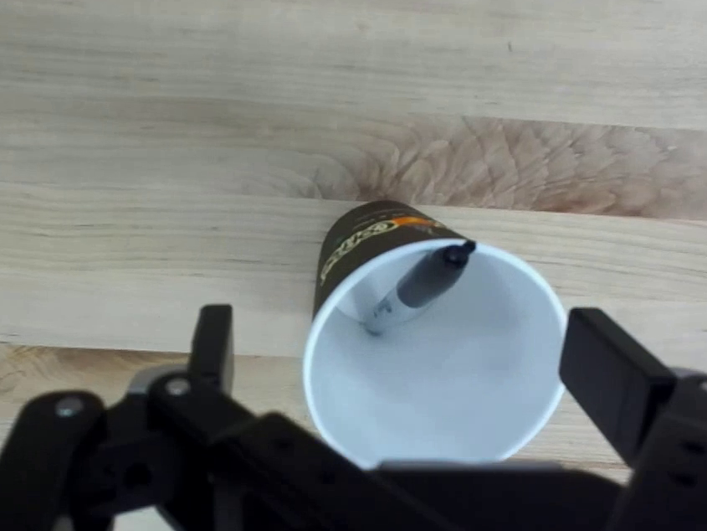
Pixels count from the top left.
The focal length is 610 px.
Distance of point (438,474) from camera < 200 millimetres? Yes.
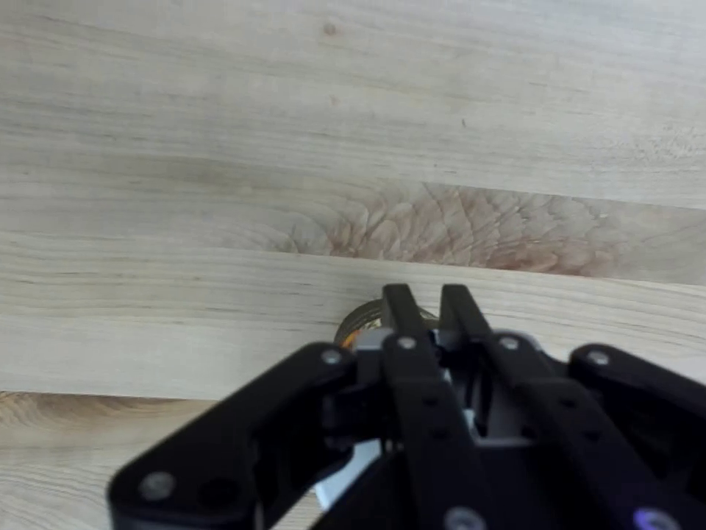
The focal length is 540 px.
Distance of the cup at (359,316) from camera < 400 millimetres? Yes.
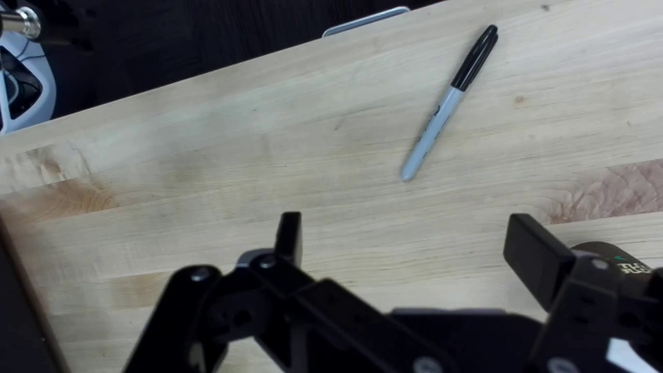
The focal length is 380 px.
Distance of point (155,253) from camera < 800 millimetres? Yes.
